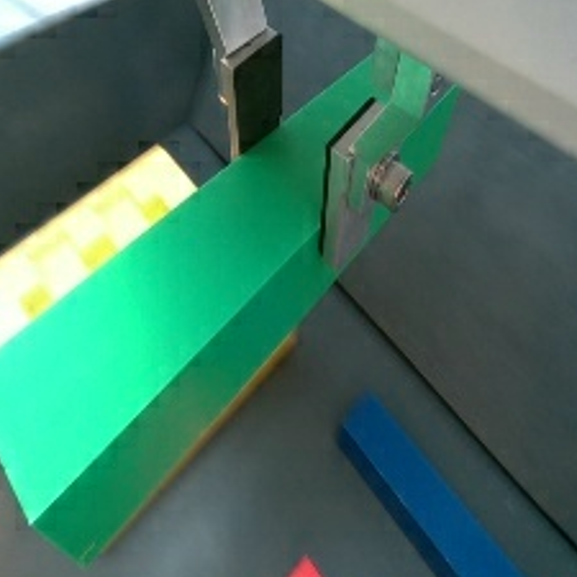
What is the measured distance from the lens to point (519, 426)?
0.373 m

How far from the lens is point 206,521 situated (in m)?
0.347

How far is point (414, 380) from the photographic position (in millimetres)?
420

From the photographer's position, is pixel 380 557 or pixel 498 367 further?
pixel 498 367

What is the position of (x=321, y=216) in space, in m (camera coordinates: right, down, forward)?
(0.012, -0.019, 0.141)

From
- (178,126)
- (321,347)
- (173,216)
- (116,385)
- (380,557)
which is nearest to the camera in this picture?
(116,385)

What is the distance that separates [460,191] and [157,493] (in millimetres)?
352

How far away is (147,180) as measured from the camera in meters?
0.442

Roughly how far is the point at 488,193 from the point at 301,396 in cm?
22.9

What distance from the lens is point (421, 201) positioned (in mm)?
407

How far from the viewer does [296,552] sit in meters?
0.342

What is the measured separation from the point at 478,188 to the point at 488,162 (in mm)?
19

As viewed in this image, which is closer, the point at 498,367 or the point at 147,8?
the point at 498,367

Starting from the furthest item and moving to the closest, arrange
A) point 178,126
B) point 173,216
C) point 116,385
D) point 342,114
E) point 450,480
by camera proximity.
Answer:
point 178,126, point 450,480, point 342,114, point 173,216, point 116,385

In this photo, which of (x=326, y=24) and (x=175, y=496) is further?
(x=326, y=24)

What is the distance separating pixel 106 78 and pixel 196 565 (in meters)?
0.400

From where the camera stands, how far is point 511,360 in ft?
1.226

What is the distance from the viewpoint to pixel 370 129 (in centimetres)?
12.2

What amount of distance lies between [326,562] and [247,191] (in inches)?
11.15

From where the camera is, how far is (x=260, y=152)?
160 mm

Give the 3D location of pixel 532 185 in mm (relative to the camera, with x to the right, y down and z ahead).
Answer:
(214, -68, 357)

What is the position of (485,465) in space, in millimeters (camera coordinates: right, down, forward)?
(189, 127, 387)

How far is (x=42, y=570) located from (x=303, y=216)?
1.098ft
